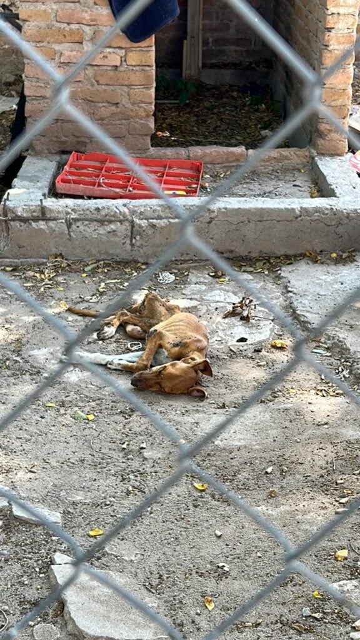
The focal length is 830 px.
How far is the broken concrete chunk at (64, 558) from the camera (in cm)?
279.5
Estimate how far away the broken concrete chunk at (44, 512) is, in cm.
298.6
